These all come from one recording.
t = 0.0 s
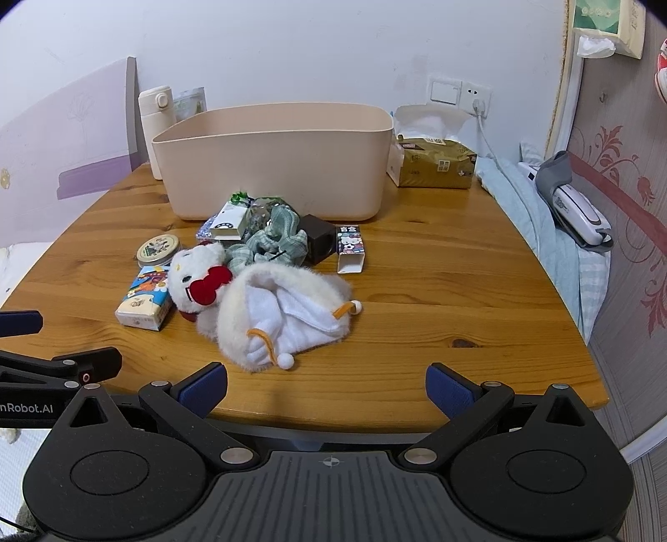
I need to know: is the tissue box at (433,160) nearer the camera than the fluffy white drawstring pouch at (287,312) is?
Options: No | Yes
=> No
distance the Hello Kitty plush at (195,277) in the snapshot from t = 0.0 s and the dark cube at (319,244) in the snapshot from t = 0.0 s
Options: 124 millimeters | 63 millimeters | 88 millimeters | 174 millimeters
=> 124 millimeters
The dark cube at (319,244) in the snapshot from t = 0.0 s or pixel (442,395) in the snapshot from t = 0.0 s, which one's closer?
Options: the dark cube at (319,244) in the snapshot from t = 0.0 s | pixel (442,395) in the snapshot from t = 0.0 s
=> pixel (442,395) in the snapshot from t = 0.0 s
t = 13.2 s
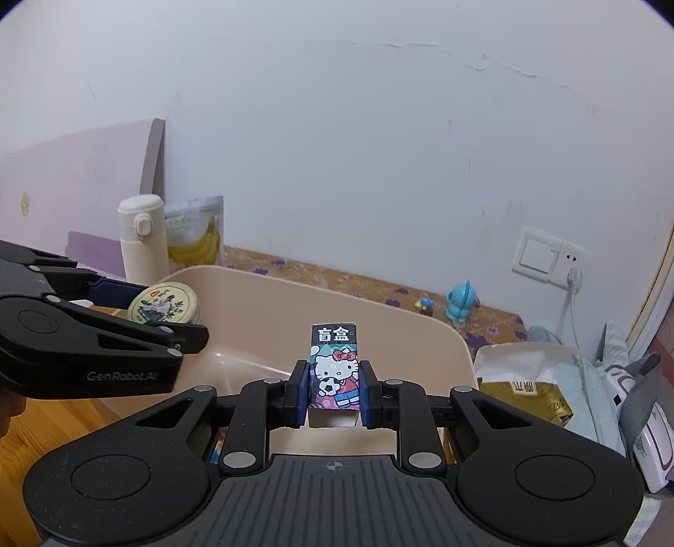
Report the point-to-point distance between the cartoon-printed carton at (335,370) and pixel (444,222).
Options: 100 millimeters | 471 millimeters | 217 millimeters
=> 471 millimeters
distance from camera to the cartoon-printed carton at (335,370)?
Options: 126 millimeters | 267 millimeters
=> 126 millimeters
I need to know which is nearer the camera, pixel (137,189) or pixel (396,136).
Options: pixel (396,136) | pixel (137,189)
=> pixel (396,136)
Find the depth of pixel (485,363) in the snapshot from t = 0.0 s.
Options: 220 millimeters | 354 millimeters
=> 220 millimeters
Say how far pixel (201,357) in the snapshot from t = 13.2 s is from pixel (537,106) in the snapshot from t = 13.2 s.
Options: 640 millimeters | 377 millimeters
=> 640 millimeters
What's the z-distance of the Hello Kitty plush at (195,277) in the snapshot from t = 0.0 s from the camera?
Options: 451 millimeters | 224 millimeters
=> 224 millimeters
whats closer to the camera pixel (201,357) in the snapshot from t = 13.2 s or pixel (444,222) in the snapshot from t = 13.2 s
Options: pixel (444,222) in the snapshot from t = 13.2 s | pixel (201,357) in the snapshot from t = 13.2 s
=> pixel (201,357) in the snapshot from t = 13.2 s
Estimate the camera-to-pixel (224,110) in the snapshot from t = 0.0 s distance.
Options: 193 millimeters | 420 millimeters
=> 420 millimeters
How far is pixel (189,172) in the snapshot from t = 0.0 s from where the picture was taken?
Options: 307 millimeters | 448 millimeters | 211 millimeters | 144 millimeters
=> 307 millimeters
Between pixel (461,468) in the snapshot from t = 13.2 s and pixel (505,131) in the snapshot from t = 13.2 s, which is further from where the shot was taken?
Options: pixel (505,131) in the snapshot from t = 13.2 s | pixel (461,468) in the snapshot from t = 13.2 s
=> pixel (505,131) in the snapshot from t = 13.2 s
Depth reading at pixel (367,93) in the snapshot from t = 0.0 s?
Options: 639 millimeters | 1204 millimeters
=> 639 millimeters
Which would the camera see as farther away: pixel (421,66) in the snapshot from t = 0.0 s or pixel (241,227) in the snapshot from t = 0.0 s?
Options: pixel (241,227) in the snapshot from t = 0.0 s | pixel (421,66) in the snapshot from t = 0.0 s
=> pixel (421,66) in the snapshot from t = 0.0 s
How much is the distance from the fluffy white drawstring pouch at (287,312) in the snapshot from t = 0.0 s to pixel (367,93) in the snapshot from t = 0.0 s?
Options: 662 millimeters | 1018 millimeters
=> 662 millimeters
